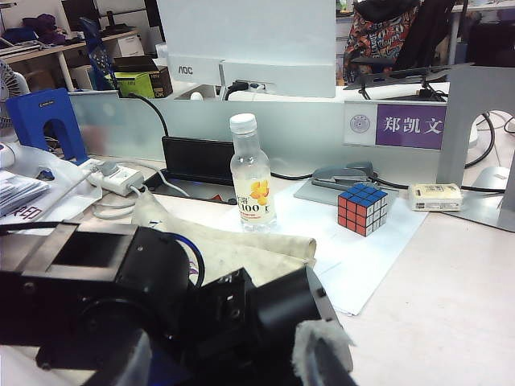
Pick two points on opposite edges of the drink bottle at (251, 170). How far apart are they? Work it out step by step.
True span ≈ 6.4 cm
Endpoints: (231, 173), (270, 169)
Span in pixels = √((270 - 231)² + (173 - 169)²) = 39 px
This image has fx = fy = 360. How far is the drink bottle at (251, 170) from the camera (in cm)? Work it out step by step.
Depth = focal length × true span / span in pixels = 360 × 6.4 / 39 = 59.1 cm
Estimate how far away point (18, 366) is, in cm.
45.0
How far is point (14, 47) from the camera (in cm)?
341.8
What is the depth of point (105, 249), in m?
0.18
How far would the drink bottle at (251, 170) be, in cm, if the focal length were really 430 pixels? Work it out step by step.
Depth = focal length × true span / span in pixels = 430 × 6.4 / 39 = 70.6 cm
